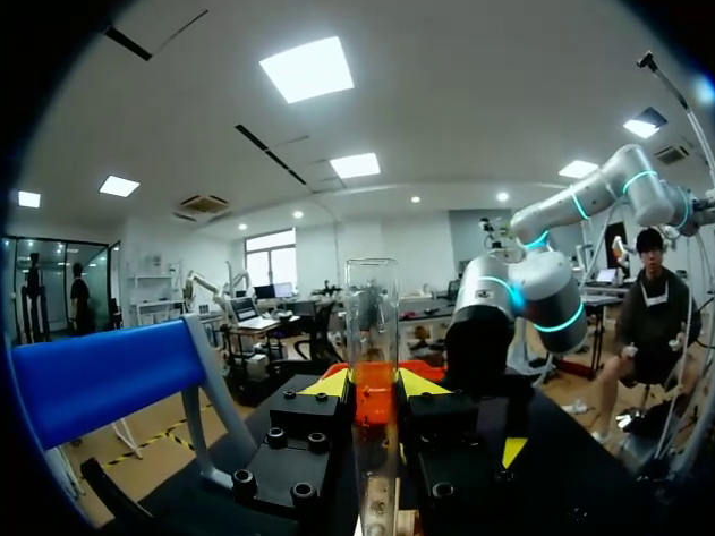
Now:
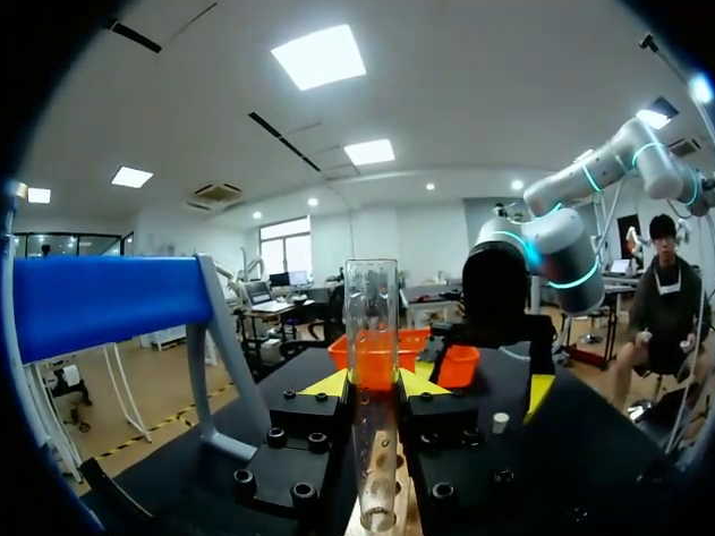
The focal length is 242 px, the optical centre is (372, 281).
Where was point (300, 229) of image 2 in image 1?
[286, 241]
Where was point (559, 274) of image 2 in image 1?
[544, 318]
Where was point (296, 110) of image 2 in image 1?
[283, 123]
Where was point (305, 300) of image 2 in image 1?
[290, 317]
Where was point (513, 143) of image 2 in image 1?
[500, 156]
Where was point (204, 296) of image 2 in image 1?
[195, 358]
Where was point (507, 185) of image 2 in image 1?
[492, 197]
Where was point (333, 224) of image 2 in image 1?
[318, 237]
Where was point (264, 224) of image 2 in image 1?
[250, 236]
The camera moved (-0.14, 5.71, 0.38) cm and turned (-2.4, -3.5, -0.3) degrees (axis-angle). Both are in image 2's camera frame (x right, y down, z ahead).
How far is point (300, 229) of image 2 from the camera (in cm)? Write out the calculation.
Same point in image 1: (286, 241)
Lens distortion: small
Corrected for the turn = (286, 241) rotated by (2.4, 3.5, 0.3) degrees = (302, 231)
Shift in x = 302 - 300 = 2 px, too small to triangulate
Depth: about 563.0 cm
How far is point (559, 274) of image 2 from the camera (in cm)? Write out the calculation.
Same point in image 1: (544, 318)
Lens distortion: too large to triangulate
Depth: about 28.5 cm
